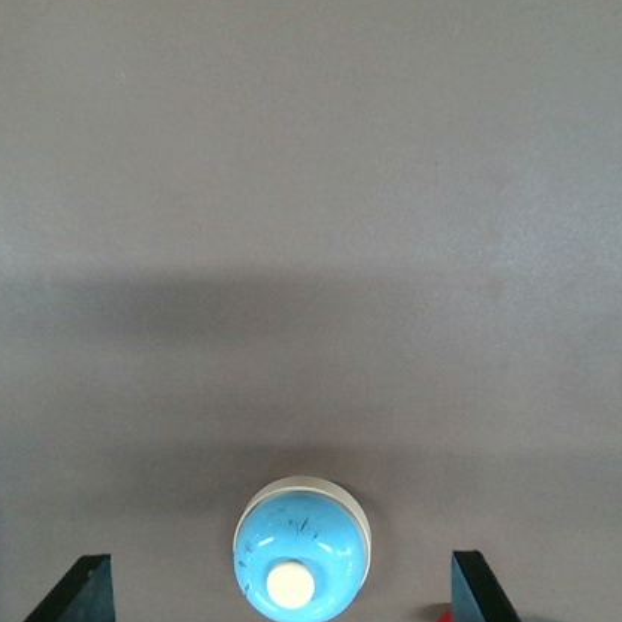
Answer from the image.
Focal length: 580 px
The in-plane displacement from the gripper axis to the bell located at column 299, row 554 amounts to 3 millimeters to the right and 32 millimeters down.
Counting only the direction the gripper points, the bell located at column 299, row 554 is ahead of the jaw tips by 70 millimeters.
